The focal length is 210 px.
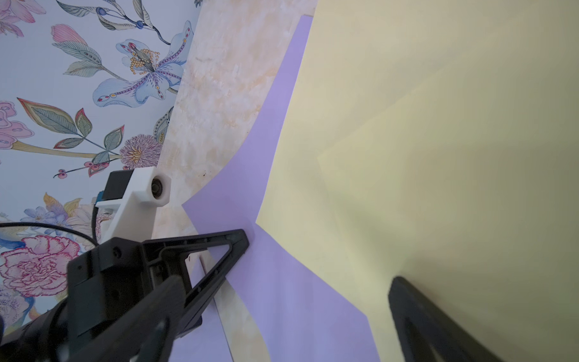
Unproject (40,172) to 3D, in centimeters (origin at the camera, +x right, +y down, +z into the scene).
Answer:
(-47.8, -1.6, 40.4)

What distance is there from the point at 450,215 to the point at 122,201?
8.10 inches

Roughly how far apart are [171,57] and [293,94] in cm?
41.8

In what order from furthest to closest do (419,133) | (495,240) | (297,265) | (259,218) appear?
1. (259,218)
2. (297,265)
3. (419,133)
4. (495,240)

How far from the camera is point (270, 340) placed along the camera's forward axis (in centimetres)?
14.9

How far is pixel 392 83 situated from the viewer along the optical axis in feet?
0.359

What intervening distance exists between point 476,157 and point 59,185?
25.31 inches

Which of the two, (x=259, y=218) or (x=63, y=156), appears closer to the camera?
(x=259, y=218)

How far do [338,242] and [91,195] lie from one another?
1.899 ft

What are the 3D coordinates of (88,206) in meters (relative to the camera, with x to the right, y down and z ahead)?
(-0.449, 0.053, 0.475)

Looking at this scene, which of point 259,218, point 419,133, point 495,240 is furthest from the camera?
point 259,218

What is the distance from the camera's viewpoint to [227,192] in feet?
0.731

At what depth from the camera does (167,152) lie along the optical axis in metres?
0.424

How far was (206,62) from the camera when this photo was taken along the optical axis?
0.335 meters

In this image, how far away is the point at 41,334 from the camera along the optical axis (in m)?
0.127

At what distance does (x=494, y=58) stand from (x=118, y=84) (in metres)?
0.554

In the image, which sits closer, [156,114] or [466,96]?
[466,96]

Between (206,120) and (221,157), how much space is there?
85 mm

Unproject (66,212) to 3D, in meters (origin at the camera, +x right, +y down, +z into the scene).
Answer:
(-0.478, 0.064, 0.456)

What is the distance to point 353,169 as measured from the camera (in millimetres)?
120

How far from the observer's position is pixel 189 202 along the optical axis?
11.70 inches

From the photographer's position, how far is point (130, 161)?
484mm

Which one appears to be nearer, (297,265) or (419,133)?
(419,133)
